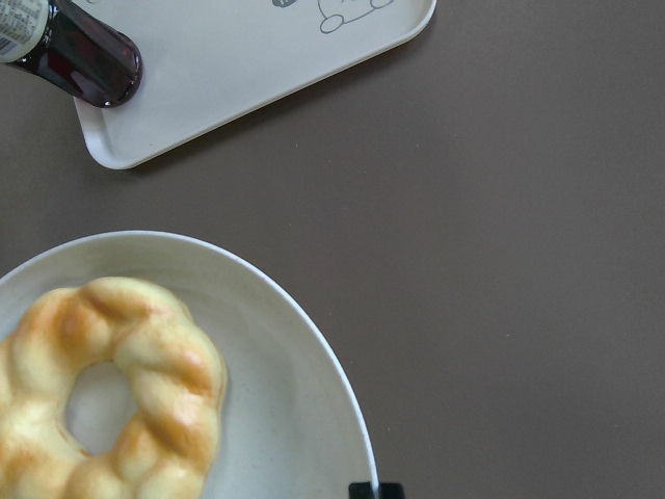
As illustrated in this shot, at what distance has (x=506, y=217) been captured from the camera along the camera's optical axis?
0.331m

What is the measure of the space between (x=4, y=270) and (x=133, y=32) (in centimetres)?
24.4

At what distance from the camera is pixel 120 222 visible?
0.408 meters

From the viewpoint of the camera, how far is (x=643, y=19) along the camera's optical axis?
314 mm

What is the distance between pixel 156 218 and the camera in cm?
40.0

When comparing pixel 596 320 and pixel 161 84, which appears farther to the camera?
pixel 161 84

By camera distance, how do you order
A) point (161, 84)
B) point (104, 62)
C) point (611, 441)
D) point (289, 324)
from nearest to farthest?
point (289, 324), point (611, 441), point (104, 62), point (161, 84)

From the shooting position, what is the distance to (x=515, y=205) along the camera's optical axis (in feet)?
1.082

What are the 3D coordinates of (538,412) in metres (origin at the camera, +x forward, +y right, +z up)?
(0.321, 0.137, -0.110)

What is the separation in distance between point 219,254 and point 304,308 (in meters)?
0.176

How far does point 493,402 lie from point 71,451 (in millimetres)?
255

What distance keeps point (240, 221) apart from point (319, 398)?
218mm

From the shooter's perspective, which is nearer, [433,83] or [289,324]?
[289,324]

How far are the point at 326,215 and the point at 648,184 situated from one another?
21.6 cm

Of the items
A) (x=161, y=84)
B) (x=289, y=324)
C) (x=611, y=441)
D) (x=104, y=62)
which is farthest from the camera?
(x=161, y=84)

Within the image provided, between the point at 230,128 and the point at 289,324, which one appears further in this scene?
the point at 230,128

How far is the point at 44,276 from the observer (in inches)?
7.88

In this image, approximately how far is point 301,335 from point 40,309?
0.341 feet

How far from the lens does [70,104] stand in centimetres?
42.8

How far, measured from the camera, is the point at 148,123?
15.87 inches

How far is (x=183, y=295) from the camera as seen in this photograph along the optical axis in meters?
0.206

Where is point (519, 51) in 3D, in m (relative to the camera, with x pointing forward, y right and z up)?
(0.333, 0.128, 0.136)

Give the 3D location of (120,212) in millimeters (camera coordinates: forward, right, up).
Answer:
(409, -182, 30)
